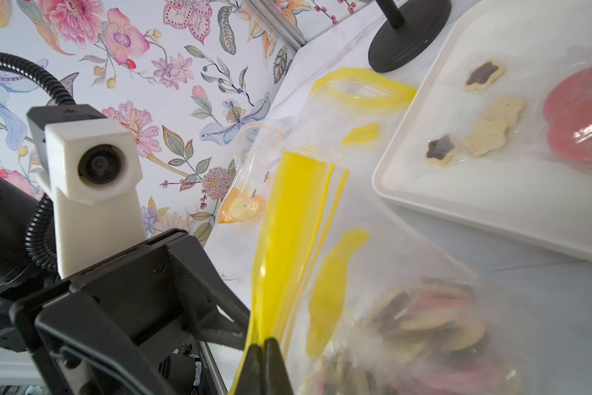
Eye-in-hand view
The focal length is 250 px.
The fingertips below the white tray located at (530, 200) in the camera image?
Yes.

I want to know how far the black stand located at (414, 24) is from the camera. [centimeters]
About 34.9 cm from the camera.

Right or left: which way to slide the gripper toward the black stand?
Right, that's it.

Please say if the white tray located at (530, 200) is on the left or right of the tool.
That's right.

